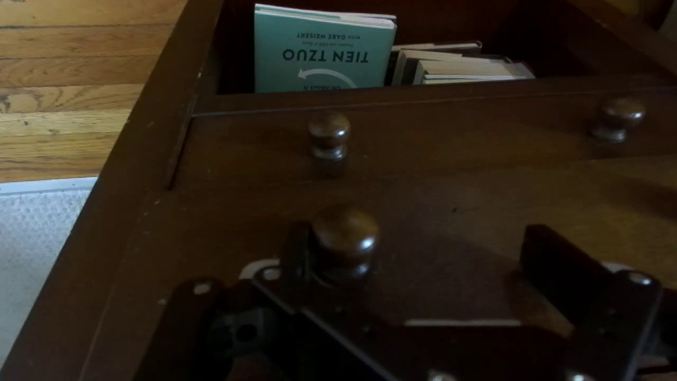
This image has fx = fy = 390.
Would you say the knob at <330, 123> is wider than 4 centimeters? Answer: no
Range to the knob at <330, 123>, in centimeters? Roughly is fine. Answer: 23 centimeters
